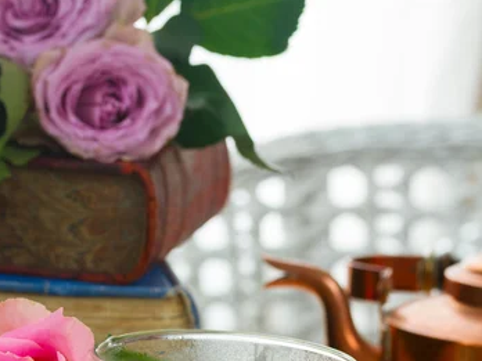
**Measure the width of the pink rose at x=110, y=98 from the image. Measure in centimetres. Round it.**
7 cm

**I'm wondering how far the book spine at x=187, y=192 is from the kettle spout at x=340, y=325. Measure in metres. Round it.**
0.10 m

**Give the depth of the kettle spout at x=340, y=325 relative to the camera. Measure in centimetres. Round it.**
88 cm

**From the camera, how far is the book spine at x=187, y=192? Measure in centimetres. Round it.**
86 cm

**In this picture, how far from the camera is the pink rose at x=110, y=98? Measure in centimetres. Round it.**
81 cm

